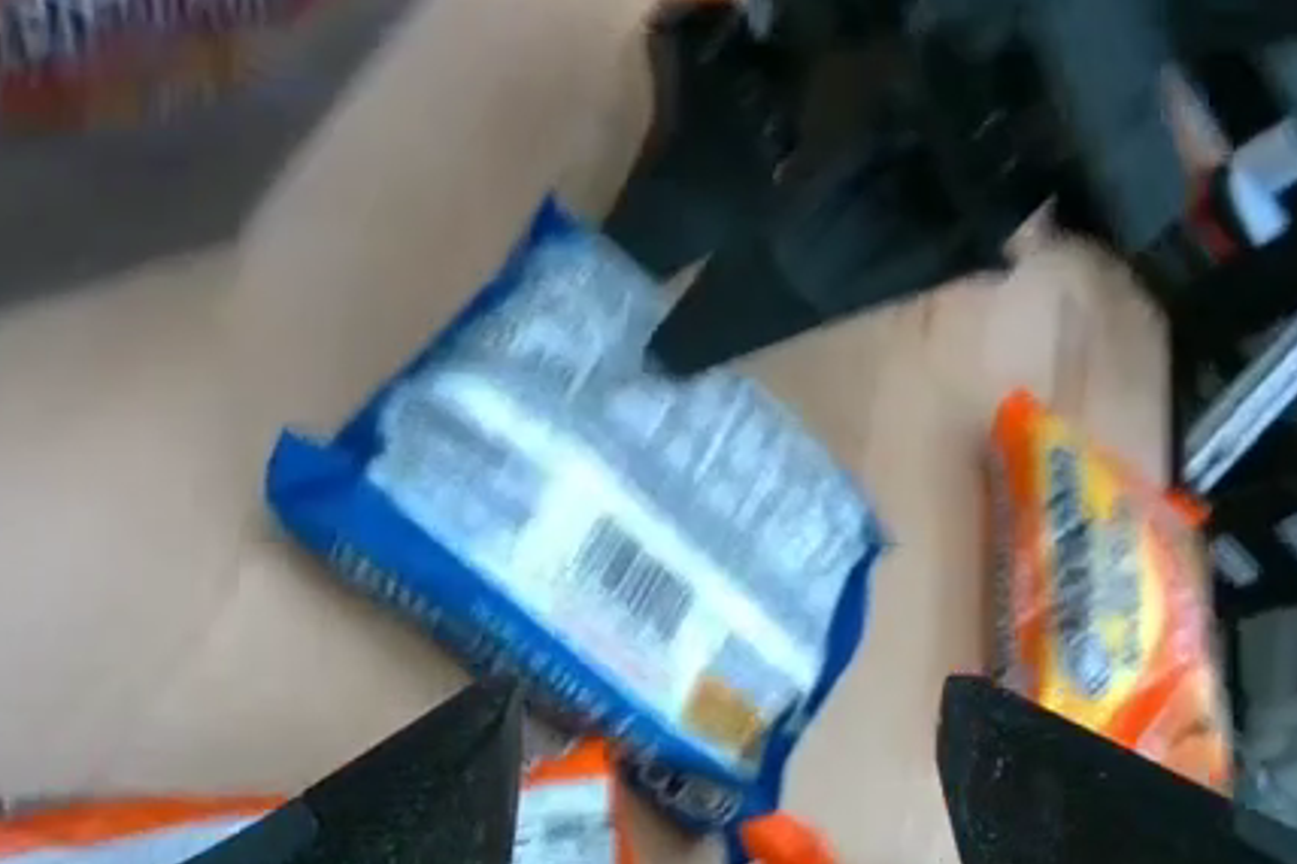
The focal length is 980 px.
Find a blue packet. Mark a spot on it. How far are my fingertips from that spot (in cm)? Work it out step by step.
Where the fingertips would meet: pixel (727, 712), depth ≈ 11.0 cm
Blue packet: pixel (589, 510), depth ≈ 22.0 cm
Forward = object depth - fingertip depth = 22.0 - 11.0 = 11.0 cm
Right of the fingertips ≈ -2.1 cm
Down from the fingertips ≈ -2.6 cm
Distance = √(forward² + right² + down²) = √(11.0² + (-2.1)² + (-2.6)²) = 11.5 cm
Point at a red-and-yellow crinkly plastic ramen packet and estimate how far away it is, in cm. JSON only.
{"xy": [1101, 616], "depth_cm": 32.8}
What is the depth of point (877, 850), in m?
0.281
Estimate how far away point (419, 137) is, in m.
0.272
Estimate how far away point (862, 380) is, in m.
0.357
